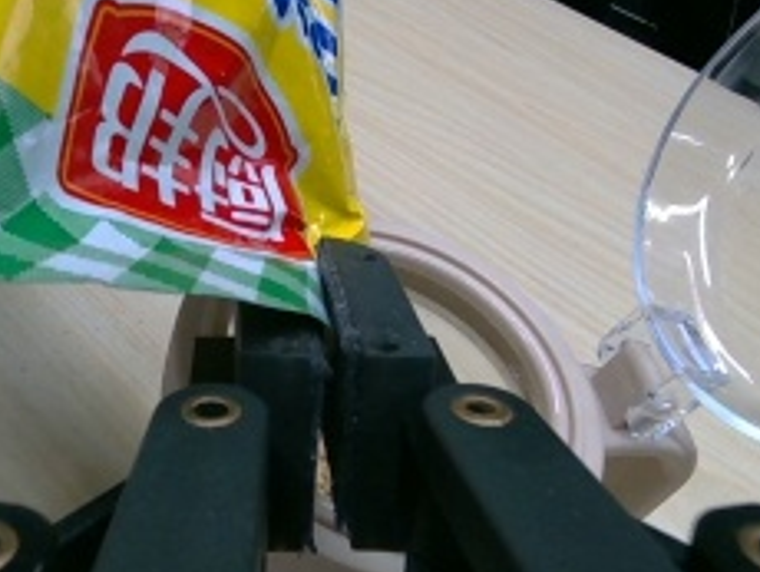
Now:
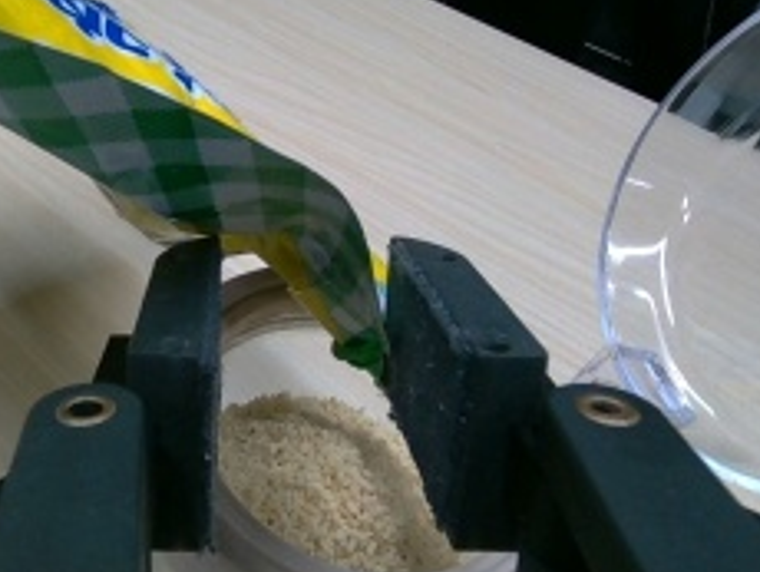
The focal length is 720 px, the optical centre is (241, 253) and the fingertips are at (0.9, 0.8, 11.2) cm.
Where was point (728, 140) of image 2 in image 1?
out of view
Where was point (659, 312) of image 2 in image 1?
[695, 273]
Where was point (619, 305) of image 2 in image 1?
[656, 263]
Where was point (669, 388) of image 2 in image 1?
[702, 350]
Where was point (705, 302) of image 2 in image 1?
[741, 266]
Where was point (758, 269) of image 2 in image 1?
out of view
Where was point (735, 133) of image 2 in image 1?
out of view
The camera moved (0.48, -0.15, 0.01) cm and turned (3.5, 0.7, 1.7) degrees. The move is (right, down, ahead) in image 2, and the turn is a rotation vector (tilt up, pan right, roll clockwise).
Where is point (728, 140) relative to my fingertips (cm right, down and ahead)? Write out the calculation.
Same point in image 1: out of view, so can't triangulate
Estimated depth ≈ 13.1 cm
Right of the camera = (x − centre x) × depth ÷ focal length = (728 − 241) × 13.1 ÷ 720 = 8.9 cm
Down from the camera = (y − centre y) × depth ÷ focal length = (140 − 253) × 13.1 ÷ 720 = -2.1 cm
Offset = (right, down, depth) − fingertips = (8.9, -2.1, 13.1) − (0.9, 0.8, 11.2) = (8.0, -2.9, 1.9) cm
Is that point where the fingertips would close? no
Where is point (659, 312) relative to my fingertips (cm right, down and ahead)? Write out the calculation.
Same point in image 1: (695, 273)
Lens distortion: small
Without the rotation = (695, 273) rotated by (-3.5, -0.7, -1.7) degrees = (685, 304)
Disparity in x = 685 − 659 = 26 px
Pixels from centre = 685 − 241 = 444 px
Depth = (focal length × move right − pixels from centre × move ahead) ÷ disparity = (720 × 0.48 − 444 × 0.01) ÷ 26 = (345.6 − 4.44) ÷ 26 = 341.16 ÷ 26 = 13.1 cm
Right of the camera = (x − centre x) × depth ÷ focal length = (659 − 241) × 13.1 ÷ 720 = 7.6 cm
Down from the camera = (y − centre y) × depth ÷ focal length = (312 − 253) × 13.1 ÷ 720 = 1.1 cm
Offset = (right, down, depth) − fingertips = (7.6, 1.1, 13.1) − (0.9, 0.8, 11.2) = (6.7, 0.3, 1.9) cm
Is that point where the fingertips would close? no
